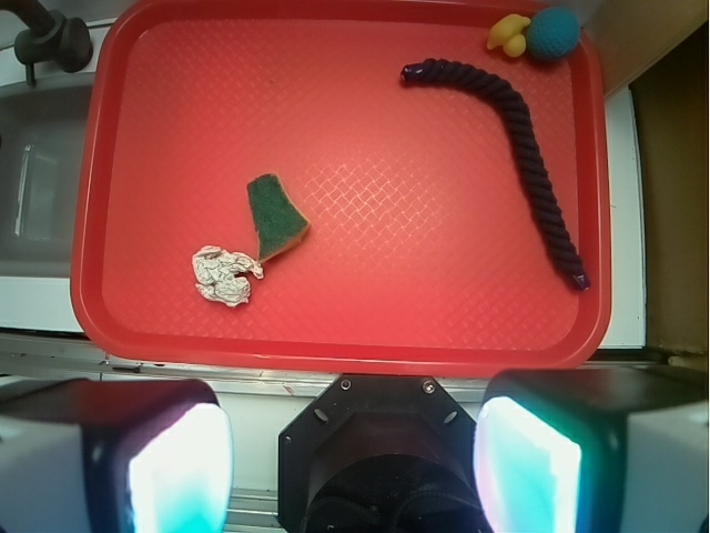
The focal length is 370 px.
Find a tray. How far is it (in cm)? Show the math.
Position in the image: (334, 333)
Endpoints: (81, 189), (606, 189)
Size in pixels = 606 - 81 = 525 px
True size ≈ 40.5 cm
Depth = focal length × true size / size in pixels = 370 × 40.5 / 525 = 28.5 cm
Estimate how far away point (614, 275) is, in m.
0.28
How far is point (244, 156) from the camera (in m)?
0.29
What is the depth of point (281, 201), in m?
0.26
